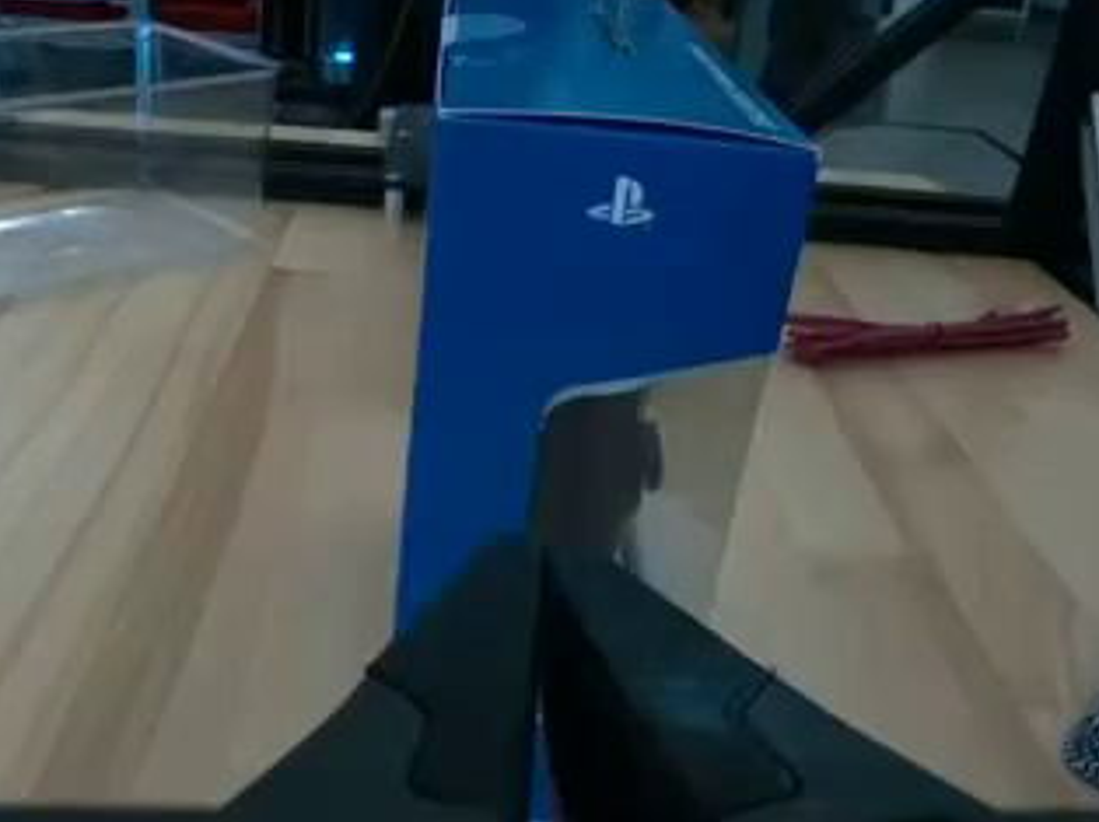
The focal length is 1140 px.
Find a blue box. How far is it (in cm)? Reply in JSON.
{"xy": [624, 169], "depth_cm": 18.9}
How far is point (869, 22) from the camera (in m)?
2.80
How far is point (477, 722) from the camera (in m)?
0.07
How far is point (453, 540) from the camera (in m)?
0.23
